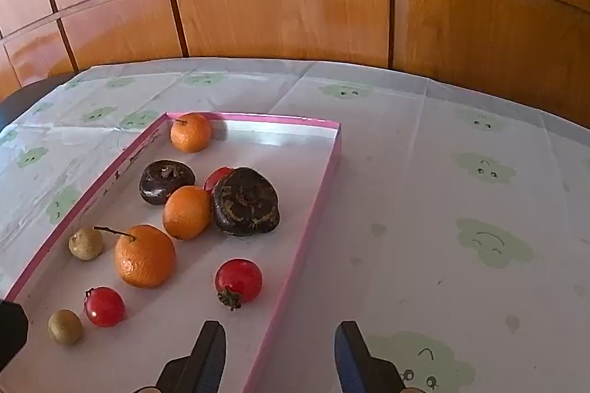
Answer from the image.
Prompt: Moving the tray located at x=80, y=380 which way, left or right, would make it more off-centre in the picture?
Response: Left.

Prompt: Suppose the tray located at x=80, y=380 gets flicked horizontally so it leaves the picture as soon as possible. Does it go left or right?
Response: Left.

